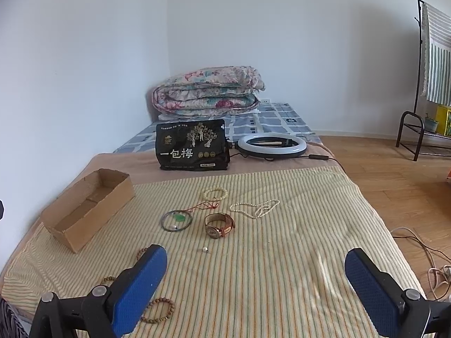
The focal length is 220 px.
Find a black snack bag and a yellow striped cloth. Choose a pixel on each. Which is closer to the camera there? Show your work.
Black snack bag: at (185, 145), depth ≈ 64.3 cm
Yellow striped cloth: at (268, 314), depth ≈ 26.8 cm
Compare the depths: 26.8 < 64.3
Answer: yellow striped cloth
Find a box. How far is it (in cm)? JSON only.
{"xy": [90, 202], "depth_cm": 49.1}
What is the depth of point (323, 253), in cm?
36.0
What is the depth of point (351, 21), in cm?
137.6
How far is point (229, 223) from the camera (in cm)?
43.4
